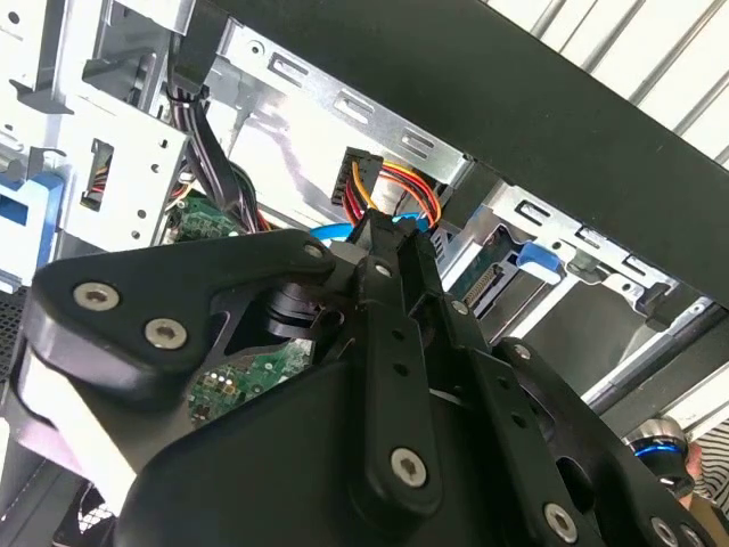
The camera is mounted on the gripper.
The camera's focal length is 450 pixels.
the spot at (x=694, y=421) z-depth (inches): 17.3
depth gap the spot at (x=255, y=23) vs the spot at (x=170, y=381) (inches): 2.2
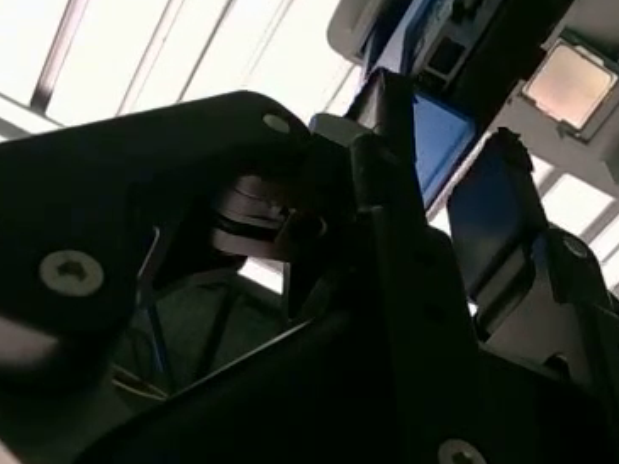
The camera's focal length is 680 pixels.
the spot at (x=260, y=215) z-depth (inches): 4.3
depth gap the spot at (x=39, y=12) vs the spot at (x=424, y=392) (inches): 9.9
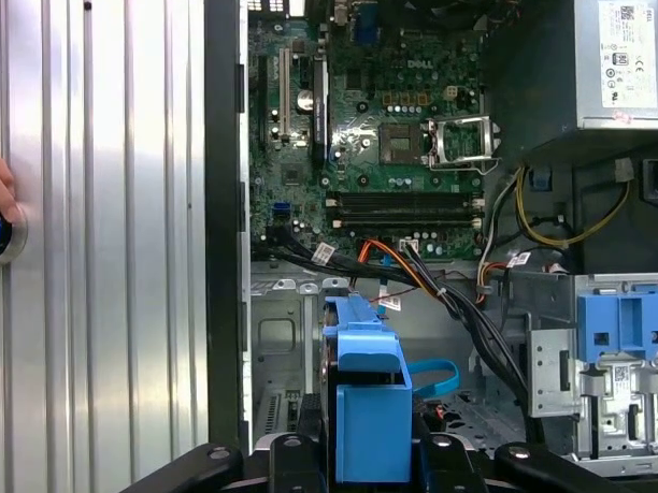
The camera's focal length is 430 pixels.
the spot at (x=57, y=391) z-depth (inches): 16.6
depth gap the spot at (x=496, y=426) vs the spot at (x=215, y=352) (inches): 4.3
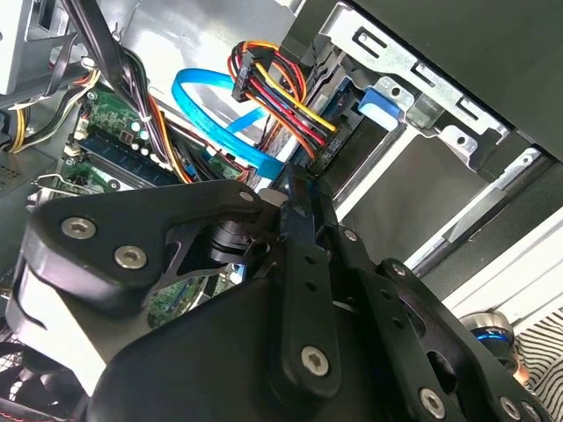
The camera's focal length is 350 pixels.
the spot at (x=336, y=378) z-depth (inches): 2.4
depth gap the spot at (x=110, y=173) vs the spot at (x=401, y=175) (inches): 1.8
